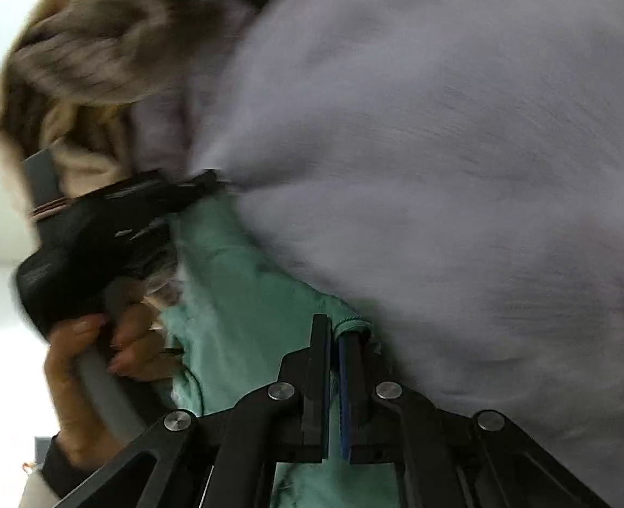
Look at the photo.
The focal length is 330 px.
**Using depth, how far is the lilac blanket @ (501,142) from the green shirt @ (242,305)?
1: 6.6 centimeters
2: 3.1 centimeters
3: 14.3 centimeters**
3

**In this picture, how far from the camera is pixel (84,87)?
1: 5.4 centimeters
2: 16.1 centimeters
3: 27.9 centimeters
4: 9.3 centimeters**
3

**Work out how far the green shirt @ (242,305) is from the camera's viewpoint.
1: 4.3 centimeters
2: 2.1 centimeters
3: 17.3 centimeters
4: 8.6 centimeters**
3

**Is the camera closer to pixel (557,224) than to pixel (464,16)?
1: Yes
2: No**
1

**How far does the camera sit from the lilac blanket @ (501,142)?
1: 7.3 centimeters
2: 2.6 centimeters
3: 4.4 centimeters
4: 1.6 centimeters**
1

